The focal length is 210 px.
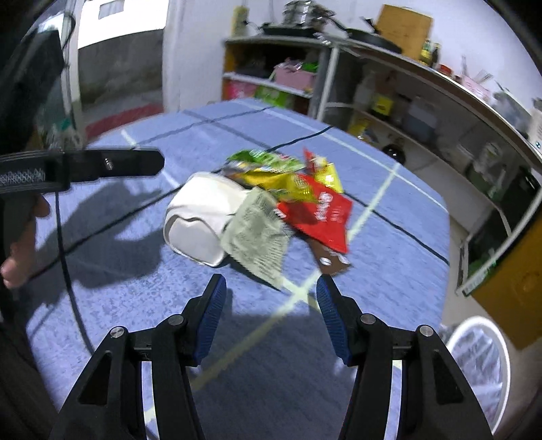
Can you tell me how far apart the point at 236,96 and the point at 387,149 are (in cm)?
94.7

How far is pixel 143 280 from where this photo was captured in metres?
0.14

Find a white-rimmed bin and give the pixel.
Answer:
[481, 365]

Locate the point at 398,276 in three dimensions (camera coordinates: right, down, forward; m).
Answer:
(0.126, 0.048, 0.173)

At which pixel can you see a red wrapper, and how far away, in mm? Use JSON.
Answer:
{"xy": [319, 213], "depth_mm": 199}

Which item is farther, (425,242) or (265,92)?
(265,92)

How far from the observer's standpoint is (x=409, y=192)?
28.9 centimetres

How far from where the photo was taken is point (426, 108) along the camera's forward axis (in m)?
0.64

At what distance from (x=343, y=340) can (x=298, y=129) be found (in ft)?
1.29

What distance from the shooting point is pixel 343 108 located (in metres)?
0.96

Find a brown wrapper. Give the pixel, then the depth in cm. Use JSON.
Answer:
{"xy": [331, 259], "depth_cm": 16.6}

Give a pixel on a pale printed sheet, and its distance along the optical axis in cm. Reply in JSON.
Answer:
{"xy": [257, 237], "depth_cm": 15.7}

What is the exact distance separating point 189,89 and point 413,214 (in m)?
1.29

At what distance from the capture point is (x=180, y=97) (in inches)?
38.87

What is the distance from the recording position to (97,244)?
5.81 inches

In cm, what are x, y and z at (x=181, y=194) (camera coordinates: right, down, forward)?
(-8.0, -3.0, 17.6)

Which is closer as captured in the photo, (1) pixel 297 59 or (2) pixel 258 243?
(2) pixel 258 243

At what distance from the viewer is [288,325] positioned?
134mm

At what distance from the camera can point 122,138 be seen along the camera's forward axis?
0.29 meters

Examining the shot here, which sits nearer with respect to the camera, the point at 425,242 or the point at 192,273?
the point at 192,273

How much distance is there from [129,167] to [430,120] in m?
1.10
